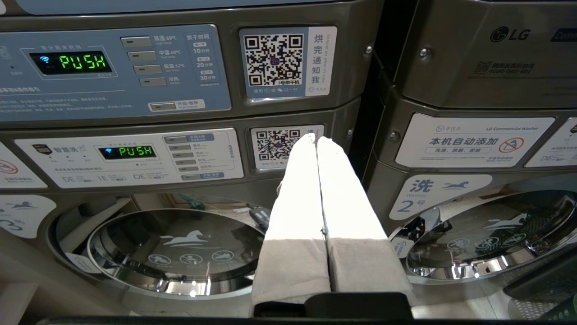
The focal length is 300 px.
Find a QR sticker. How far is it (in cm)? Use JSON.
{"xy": [273, 51], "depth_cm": 31.1}
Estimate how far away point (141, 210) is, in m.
0.535
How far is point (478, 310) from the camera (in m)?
1.143
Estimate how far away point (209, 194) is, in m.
0.485
